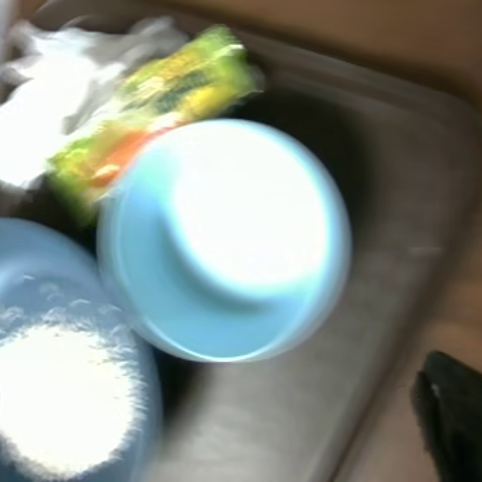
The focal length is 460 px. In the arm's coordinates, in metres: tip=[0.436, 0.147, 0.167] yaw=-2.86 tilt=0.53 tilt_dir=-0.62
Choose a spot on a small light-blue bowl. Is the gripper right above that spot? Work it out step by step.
Small light-blue bowl: at (213, 315)
Where the gripper would land: (300, 289)
Offset right in the image ~ -0.050 m
Offset up in the image ~ -0.019 m
Image right, in the arm's axes = (cos(yaw), sin(yaw)) = (cos(-2.86), sin(-2.86)) = (-0.961, -0.278)
Image up, in the arm's axes = (-sin(yaw), cos(yaw)) = (0.278, -0.961)
Move = offset right * image right + offset up * image up = -0.050 * (-0.961, -0.278) + (-0.019) * (0.278, -0.961) = (0.043, 0.032) m
Goal = tip + move = (0.436, 0.147) + (0.043, 0.032) = (0.479, 0.179) m
Distance to move = sqrt(0.043**2 + 0.032**2) = 0.054 m
Lined up (within 0.02 m)? 0.054 >= 0.02, so no
